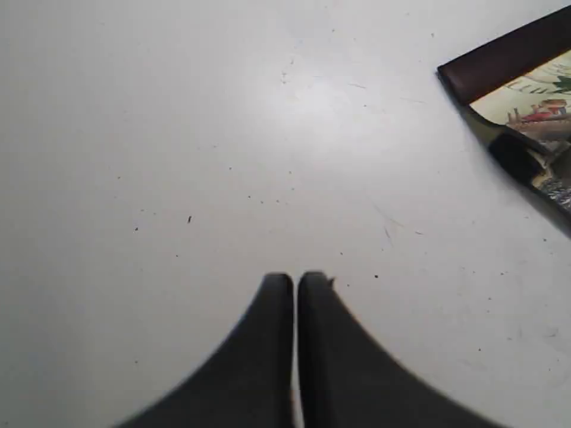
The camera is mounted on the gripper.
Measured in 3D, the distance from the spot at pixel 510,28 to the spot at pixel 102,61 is 0.233 meters.
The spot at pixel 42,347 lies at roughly 0.271 meters from the camera.
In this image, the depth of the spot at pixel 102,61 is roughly 0.305 meters.
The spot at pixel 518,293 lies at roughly 0.284 meters from the camera.
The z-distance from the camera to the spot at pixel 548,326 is 0.281 meters.
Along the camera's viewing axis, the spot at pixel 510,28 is 0.316 meters out.
